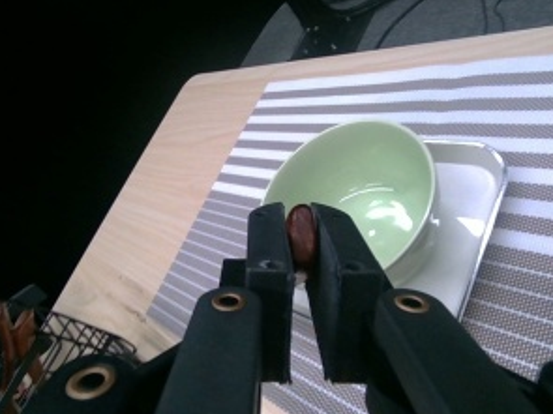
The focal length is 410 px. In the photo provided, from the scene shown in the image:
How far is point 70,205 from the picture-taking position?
3.624ft

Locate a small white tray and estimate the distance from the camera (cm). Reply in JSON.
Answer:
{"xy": [471, 207], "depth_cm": 27.8}

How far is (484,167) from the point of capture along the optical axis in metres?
0.28

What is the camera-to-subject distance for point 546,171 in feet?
0.86

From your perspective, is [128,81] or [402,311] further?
[128,81]

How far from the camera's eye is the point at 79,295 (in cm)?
52.1

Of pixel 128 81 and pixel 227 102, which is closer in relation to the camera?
pixel 227 102

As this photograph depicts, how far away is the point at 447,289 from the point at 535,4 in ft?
4.09

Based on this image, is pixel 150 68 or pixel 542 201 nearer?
pixel 542 201

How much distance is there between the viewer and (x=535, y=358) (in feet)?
0.72

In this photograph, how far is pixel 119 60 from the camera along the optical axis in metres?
1.16

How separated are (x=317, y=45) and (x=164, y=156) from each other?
1.26m

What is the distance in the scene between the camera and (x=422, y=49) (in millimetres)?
377

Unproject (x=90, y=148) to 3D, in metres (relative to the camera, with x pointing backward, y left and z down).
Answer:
(-1.124, 0.527, -0.165)

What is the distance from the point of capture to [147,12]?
1217 millimetres

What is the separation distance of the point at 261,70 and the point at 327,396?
0.40 meters

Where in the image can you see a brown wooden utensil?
(300, 238)

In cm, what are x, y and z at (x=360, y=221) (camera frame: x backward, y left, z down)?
(-31.0, -6.3, 1.1)

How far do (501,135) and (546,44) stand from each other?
8.2cm

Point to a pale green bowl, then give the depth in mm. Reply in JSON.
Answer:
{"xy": [364, 182], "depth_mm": 309}
